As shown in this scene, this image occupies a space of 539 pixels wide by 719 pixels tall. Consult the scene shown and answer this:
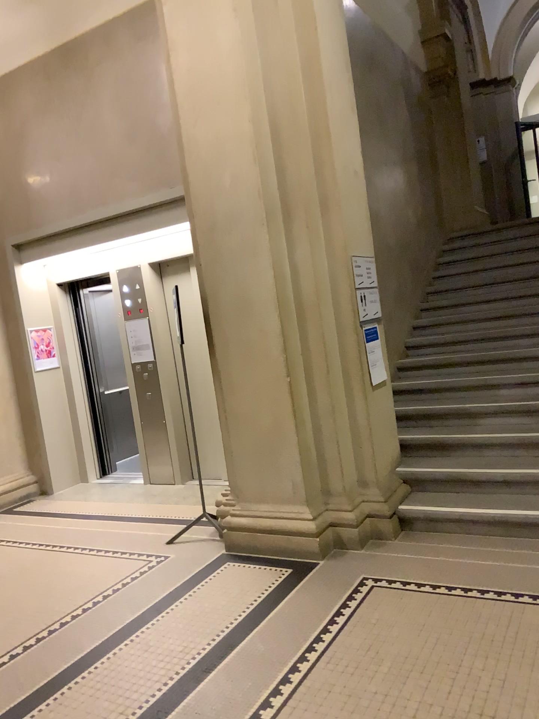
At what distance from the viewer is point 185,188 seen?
12.9 ft

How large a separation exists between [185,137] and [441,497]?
2903 mm

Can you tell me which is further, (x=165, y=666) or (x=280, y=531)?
(x=280, y=531)

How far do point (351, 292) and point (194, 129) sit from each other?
145 cm

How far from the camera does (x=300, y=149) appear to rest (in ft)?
12.4

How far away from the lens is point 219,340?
154 inches

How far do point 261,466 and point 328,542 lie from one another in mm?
630

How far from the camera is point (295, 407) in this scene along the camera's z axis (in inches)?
150

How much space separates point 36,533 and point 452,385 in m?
3.58

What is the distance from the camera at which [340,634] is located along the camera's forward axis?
9.00 feet

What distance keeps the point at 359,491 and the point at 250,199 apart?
6.55 feet

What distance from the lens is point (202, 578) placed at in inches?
141

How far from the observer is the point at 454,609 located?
282 cm

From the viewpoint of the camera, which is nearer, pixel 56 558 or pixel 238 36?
pixel 238 36

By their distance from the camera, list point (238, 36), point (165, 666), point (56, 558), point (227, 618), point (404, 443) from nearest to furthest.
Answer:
point (165, 666), point (227, 618), point (238, 36), point (56, 558), point (404, 443)

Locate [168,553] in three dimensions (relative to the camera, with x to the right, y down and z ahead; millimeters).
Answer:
(-679, 1372, 4062)

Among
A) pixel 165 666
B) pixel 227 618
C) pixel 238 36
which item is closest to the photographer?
pixel 165 666

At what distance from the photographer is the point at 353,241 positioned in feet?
13.0

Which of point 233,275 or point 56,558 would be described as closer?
point 233,275

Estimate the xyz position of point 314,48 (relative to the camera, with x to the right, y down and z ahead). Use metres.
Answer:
(0.29, -1.90, 3.74)

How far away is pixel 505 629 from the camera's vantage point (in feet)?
8.55

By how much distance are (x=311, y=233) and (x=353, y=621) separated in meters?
2.25

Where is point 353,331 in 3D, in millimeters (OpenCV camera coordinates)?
(551, -130, 3848)
